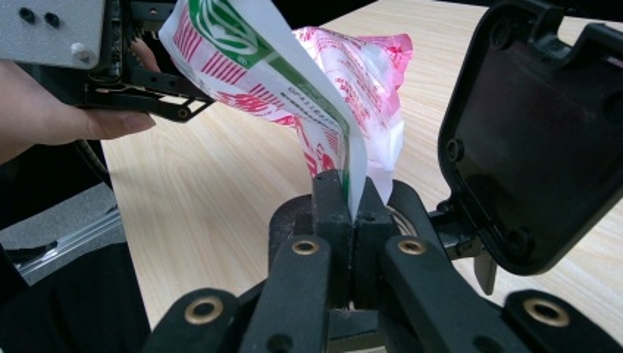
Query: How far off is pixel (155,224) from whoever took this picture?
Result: ~29.2 centimeters.
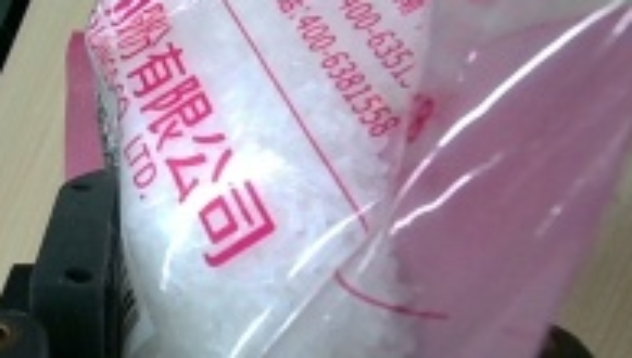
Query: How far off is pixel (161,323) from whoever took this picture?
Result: ~8.0 centimeters.
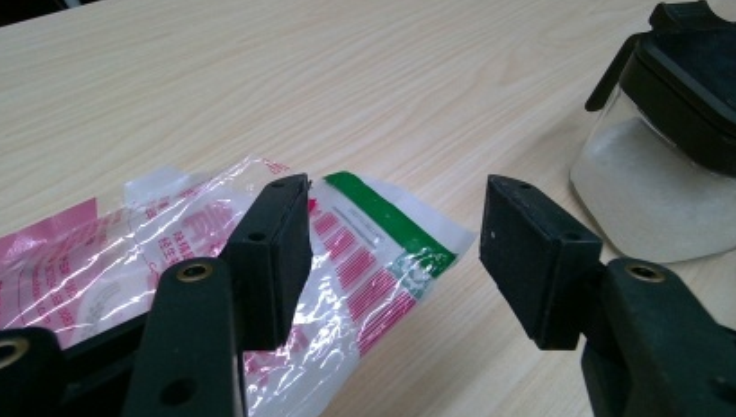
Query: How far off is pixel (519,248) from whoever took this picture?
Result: ~8.9 centimeters.
